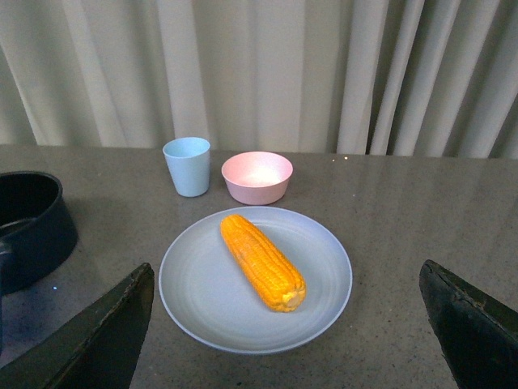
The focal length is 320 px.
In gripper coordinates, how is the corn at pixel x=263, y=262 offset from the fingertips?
left: 4 millimetres, down: 171 millimetres, forward: 199 millimetres
